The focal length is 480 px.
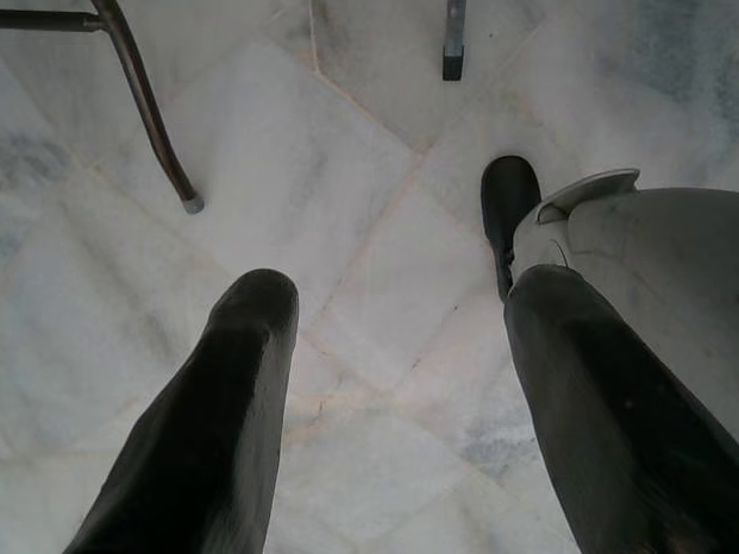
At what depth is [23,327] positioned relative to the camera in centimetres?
71.9

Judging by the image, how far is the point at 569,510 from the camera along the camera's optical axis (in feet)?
0.272

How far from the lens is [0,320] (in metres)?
0.722

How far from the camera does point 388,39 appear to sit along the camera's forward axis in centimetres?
56.2

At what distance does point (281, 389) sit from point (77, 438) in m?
0.836

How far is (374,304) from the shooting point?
0.637 m

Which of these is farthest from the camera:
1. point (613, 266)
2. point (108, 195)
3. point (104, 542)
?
point (108, 195)

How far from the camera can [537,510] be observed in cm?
67.2

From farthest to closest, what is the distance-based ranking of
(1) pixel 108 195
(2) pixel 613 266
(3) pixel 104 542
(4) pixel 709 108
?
(1) pixel 108 195, (4) pixel 709 108, (2) pixel 613 266, (3) pixel 104 542

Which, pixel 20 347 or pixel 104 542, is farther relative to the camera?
pixel 20 347

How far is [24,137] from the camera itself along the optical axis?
643 millimetres

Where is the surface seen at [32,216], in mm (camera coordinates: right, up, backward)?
(-477, 85, -671)

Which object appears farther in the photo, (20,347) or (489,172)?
(20,347)

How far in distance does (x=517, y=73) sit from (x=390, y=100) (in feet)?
0.490

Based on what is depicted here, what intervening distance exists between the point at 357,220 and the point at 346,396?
0.811 feet

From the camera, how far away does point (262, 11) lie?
57.0 centimetres

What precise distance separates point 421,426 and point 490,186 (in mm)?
338

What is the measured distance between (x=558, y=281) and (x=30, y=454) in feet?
3.153

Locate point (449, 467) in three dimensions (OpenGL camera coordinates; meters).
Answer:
(0.113, -0.271, -0.675)

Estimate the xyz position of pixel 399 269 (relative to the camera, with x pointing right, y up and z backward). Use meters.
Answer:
(0.039, 0.010, -0.622)

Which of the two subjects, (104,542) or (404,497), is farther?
(404,497)

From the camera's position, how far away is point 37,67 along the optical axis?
616 mm

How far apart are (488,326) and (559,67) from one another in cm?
32.2
